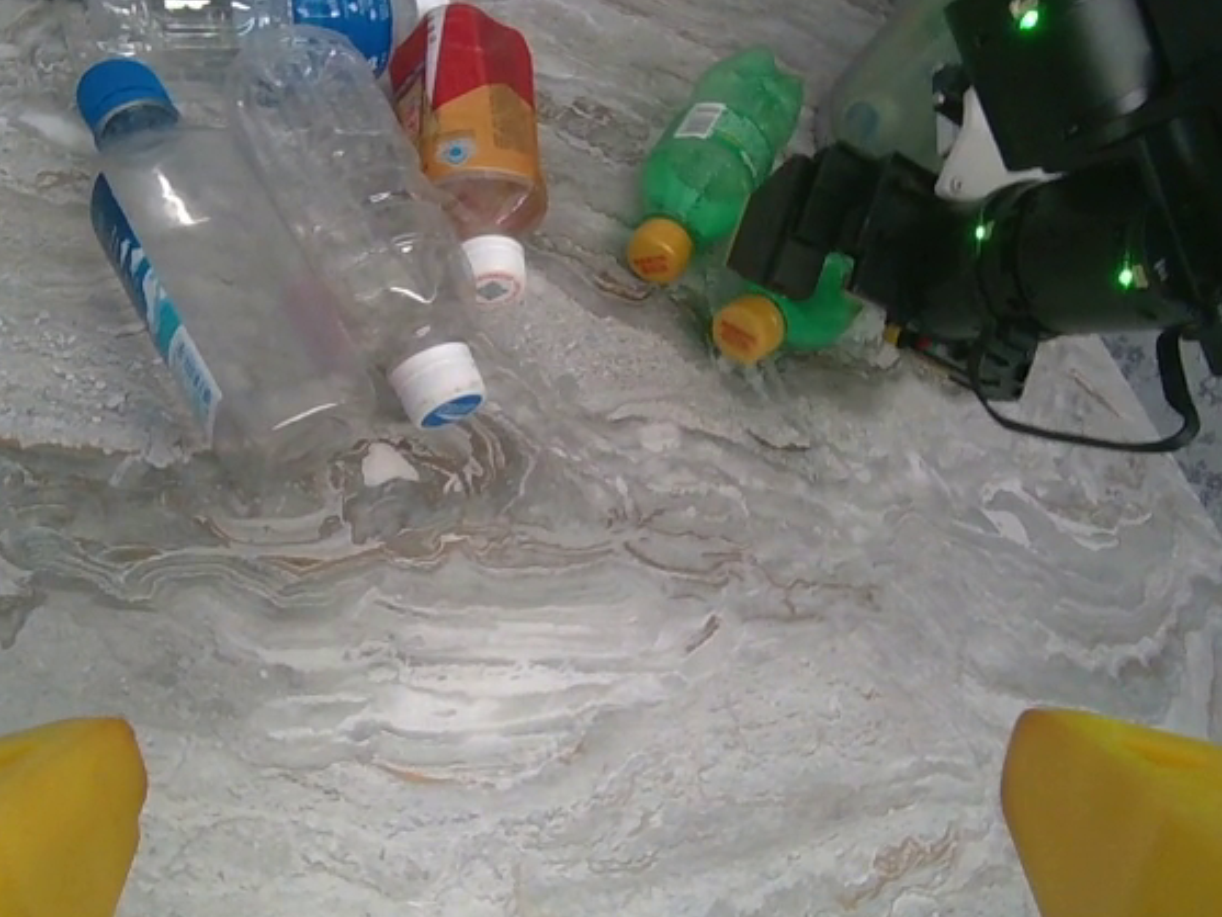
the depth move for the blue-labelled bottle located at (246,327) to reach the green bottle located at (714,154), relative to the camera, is farther
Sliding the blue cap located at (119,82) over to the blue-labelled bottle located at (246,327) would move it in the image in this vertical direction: down.
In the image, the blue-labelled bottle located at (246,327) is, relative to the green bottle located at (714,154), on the left.
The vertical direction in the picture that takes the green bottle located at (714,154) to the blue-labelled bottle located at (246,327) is down.
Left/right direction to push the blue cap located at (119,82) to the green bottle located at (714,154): right.
